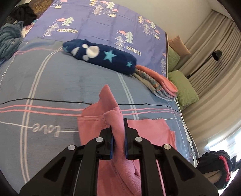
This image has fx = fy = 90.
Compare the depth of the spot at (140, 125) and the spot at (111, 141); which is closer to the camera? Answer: Of the spot at (140, 125) and the spot at (111, 141), the one in front from the camera's view is the spot at (111, 141).
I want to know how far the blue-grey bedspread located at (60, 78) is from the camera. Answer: The blue-grey bedspread located at (60, 78) sits 8.9 inches from the camera.
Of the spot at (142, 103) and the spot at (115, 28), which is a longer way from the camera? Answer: Looking at the spot at (142, 103) and the spot at (115, 28), the one further back is the spot at (115, 28).
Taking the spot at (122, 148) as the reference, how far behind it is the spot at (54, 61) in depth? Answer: Depth-wise, the spot at (54, 61) exceeds the spot at (122, 148) by 6.8 inches.
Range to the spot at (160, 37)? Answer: The spot at (160, 37) appears at a camera distance of 36.8 inches.
